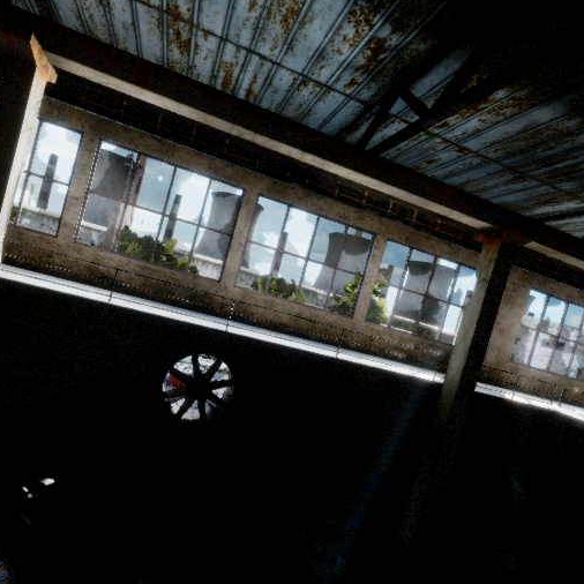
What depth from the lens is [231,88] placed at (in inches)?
351

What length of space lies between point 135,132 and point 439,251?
9295 millimetres

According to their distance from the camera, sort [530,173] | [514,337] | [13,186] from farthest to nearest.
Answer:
1. [514,337]
2. [530,173]
3. [13,186]

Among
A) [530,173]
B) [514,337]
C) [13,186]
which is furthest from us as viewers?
[514,337]

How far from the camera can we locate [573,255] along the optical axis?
9.46 m

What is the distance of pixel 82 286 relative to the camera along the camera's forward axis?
8135mm

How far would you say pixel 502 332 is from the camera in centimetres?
1296

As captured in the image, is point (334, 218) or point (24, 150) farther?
point (334, 218)

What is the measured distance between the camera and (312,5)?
20.0 feet

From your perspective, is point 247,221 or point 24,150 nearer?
point 24,150

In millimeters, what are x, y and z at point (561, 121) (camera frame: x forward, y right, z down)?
(7560, 5022, -3183)

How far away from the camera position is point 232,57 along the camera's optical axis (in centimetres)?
777

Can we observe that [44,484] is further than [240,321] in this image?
No

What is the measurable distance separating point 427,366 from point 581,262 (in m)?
4.77

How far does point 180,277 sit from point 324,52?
587cm

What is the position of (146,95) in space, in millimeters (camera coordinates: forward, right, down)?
(6411, -2580, -3430)

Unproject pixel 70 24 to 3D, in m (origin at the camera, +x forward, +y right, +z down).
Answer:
(7.86, -4.82, -5.77)

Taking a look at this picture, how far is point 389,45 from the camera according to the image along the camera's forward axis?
21.6 ft

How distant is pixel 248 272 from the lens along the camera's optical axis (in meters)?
54.4

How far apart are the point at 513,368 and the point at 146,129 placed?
44.6 feet

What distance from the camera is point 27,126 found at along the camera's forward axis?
5815mm

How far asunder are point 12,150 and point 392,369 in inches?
343

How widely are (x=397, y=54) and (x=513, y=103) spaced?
2403mm
